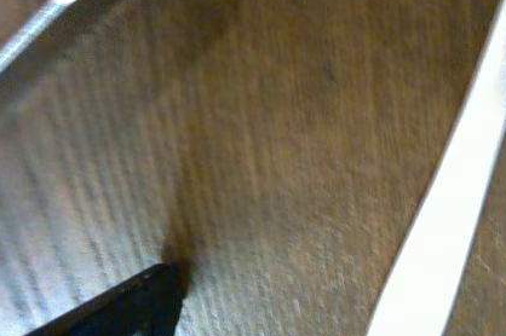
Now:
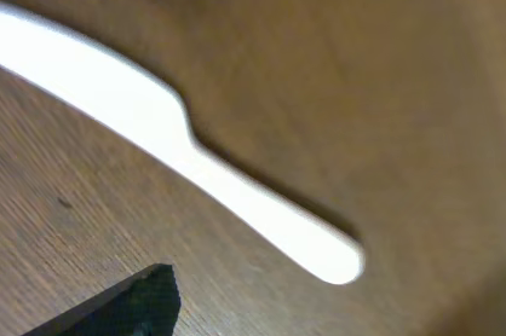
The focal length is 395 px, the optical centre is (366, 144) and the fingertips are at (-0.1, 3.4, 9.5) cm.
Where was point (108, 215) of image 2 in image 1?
[369, 113]
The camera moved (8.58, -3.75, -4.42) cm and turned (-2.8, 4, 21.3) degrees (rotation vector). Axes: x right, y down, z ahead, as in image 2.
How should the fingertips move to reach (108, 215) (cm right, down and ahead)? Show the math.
Same point in image 1: (369, 113)
Lens distortion: small
With the camera's turn undone = (369, 113) rotated by (2.8, -4, -21.3) degrees = (327, 100)
Disparity in x = 327 - 108 = 219 px
Pixels from centre = 327 - 366 = -39 px
Depth = (focal length × move right - pixels from centre × move ahead) / disparity = (395 × 8.58 - (-39) × (-4.42)) / 219 = (3389.1 - 172.38) / 219 = 3216.72 / 219 = 14.7 cm
Right of the camera ≈ -9.8 cm
Down from the camera ≈ 2.7 cm
From the fingertips = (right, down, depth) - fingertips = (-9.8, 2.7, 14.7) - (-0.1, 3.4, 9.5) = (-9.7, -0.7, 5.2) cm
If I closed now, would that point be between the fingertips? no
